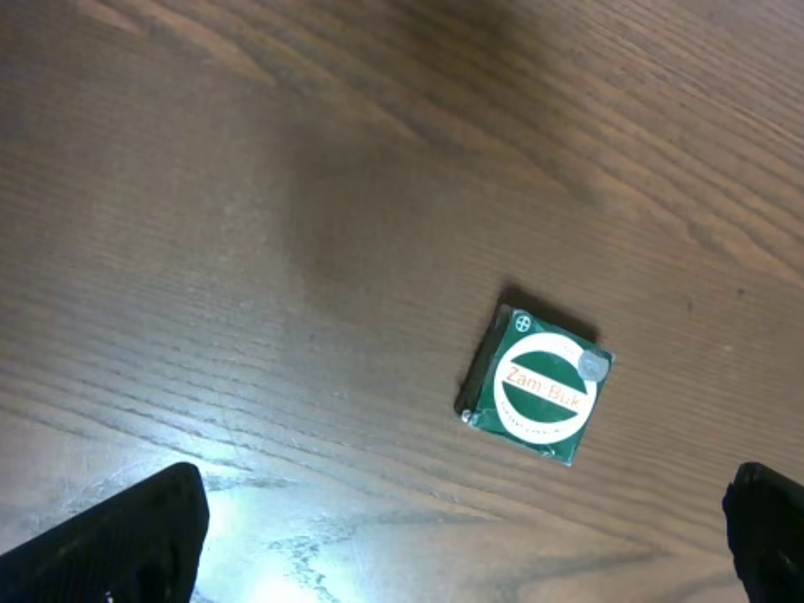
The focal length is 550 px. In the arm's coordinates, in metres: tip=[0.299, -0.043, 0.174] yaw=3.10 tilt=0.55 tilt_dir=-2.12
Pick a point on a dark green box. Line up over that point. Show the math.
Dark green box: at (541, 369)
Going straight down, the gripper lands at: (351, 377)
Offset right in the image ≈ 0.090 m
Offset up in the image ≈ 0.006 m
Image right, in the arm's axes = (cos(yaw), sin(yaw)) = (cos(3.10), sin(3.10)) = (-0.999, 0.042)
Image up, in the arm's axes = (-sin(yaw), cos(yaw)) = (-0.042, -0.999)
Move = offset right × image right + offset up × image up = 0.090 × (-0.999, 0.042) + 0.006 × (-0.042, -0.999) = (-0.090, -0.002) m
New position = tip + move = (0.299, -0.043) + (-0.090, -0.002) = (0.209, -0.045) m
Length of the move = √((-0.090)² + (-0.002)²) = 0.090 m
Lined up before moving (within 0.02 m)? 0.090 ≥ 0.02, so no
